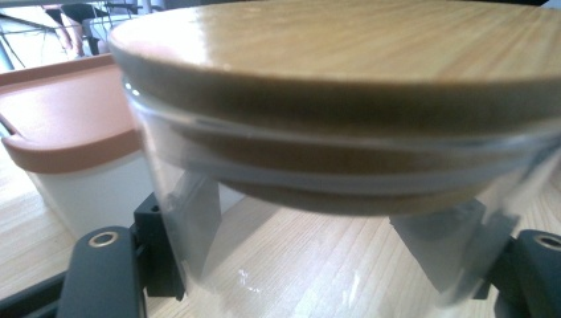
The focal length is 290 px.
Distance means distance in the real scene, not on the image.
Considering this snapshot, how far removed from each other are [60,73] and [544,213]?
42.5 cm

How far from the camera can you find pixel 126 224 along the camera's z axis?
0.171 meters

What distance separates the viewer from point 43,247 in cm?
21.0

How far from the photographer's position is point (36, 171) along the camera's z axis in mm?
131

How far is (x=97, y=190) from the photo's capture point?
0.484ft

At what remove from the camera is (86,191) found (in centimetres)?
14.5

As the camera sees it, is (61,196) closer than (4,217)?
Yes

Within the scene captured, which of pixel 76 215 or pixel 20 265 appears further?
pixel 20 265

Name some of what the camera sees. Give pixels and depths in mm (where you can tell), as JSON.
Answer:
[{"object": "jar", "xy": [331, 239]}, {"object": "lid", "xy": [344, 60]}, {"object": "container", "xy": [93, 192], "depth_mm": 147}]

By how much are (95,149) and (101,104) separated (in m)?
0.072

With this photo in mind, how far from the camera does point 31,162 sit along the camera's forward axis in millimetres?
129

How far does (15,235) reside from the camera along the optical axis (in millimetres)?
220

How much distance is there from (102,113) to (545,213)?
33.5cm

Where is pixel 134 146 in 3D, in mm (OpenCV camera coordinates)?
(-77, -7, 151)

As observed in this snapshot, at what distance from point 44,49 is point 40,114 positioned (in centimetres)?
188.7

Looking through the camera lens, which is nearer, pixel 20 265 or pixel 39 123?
pixel 39 123

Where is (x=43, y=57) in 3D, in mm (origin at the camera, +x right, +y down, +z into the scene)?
(-1285, -549, 1541)

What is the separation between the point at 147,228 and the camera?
0.075 meters
